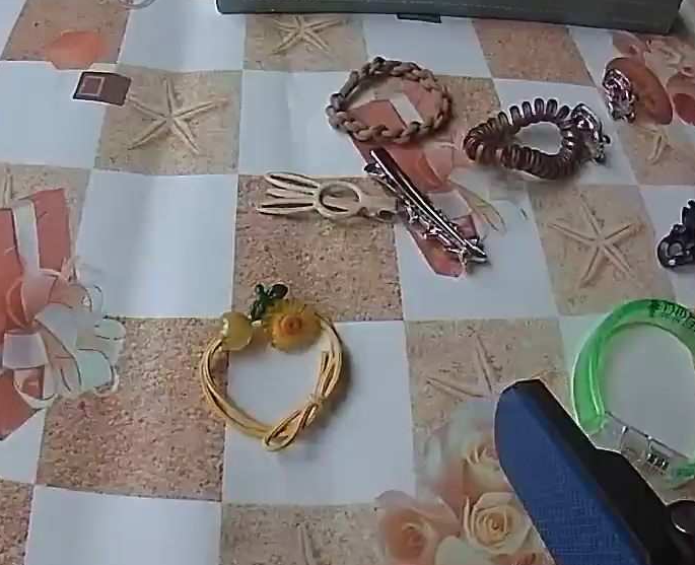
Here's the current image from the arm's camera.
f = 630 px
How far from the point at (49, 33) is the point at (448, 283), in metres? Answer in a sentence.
The point at (448, 283) and the point at (49, 33) are 0.236 m apart.
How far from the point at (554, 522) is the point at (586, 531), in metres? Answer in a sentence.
The point at (586, 531) and the point at (554, 522) are 0.010 m apart.
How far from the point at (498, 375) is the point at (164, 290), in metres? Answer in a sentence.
The point at (164, 290) and the point at (498, 375) are 0.129 m apart.
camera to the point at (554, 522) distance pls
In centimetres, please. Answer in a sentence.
The point at (554, 522) is at a depth of 9.3 cm.
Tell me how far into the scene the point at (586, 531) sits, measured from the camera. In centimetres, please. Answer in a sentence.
The depth of the point at (586, 531) is 8.3 cm.
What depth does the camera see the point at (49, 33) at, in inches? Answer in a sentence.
From the lens, the point at (49, 33) is about 11.1 in away.
